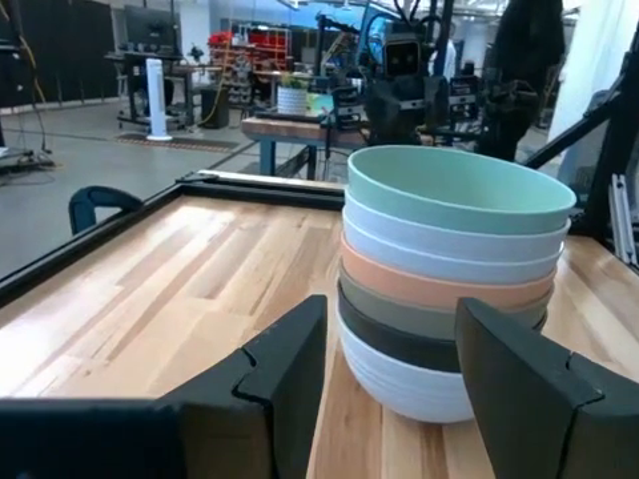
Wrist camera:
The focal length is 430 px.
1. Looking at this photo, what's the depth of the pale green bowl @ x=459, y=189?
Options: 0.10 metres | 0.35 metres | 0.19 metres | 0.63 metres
0.35 metres
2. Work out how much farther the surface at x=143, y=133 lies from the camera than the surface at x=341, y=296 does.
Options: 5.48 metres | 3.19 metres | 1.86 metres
5.48 metres
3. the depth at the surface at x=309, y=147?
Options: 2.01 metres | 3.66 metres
2.01 metres
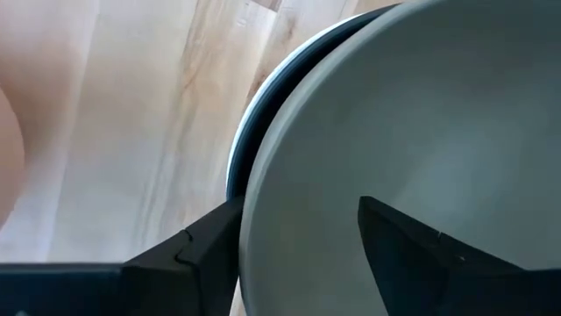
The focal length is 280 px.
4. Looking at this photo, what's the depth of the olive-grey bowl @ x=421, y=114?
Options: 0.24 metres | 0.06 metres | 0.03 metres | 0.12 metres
0.12 metres
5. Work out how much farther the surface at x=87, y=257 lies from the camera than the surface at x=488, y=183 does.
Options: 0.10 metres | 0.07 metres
0.07 metres
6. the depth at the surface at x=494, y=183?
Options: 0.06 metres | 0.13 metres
0.13 metres
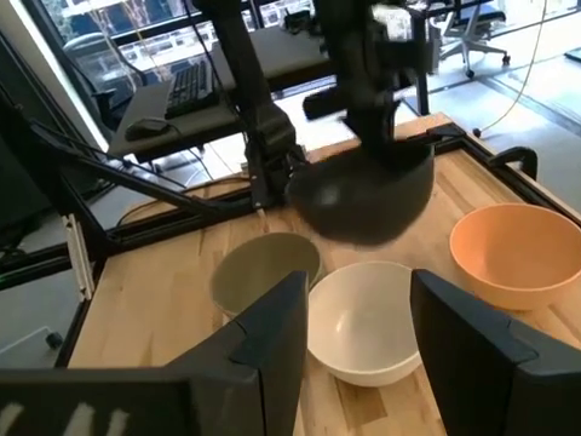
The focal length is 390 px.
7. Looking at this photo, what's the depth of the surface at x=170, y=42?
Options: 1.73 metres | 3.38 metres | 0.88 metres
3.38 metres
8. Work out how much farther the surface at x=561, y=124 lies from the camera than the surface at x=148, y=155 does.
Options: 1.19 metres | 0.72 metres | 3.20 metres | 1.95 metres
1.19 metres
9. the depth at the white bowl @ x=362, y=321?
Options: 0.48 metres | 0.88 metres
0.48 metres
